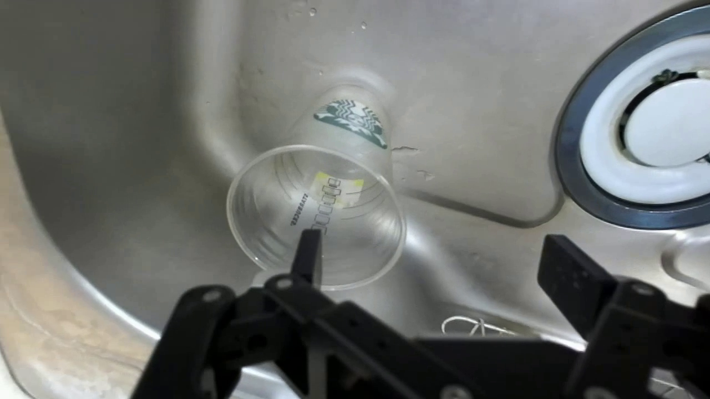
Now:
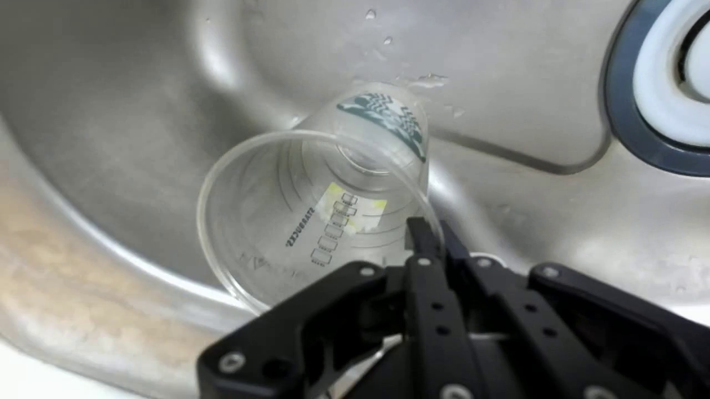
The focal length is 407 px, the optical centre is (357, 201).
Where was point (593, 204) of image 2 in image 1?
hidden
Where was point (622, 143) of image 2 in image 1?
[574, 201]
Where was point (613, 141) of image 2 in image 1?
[566, 199]
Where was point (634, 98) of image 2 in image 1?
[581, 160]
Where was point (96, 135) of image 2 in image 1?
[114, 223]
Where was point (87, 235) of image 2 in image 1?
[108, 311]
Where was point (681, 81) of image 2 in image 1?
[623, 148]
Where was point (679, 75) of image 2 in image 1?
[621, 143]
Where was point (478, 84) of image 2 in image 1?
[446, 155]
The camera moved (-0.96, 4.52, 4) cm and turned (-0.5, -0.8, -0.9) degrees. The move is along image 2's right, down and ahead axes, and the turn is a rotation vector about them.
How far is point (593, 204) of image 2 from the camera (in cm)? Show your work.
Match in image 1: hidden, so can't triangulate
Estimated depth: about 34.8 cm
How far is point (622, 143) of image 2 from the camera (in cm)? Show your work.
Match in image 1: (574, 201)
Lens distortion: small
Corrected for the turn = (574, 201) rotated by (0.5, 0.8, 0.9) degrees = (581, 201)
Parallax in y = 201 - 143 = 58 px
Pixels from centre = 201 - 201 = 0 px
Depth = (focal length * move down - pixels from centre * move ahead) / parallax = (407 * 4.52 - 0 * 4) / 58 = (1839.64 - 0) / 58 = 1839.64 / 58 = 31.7 cm
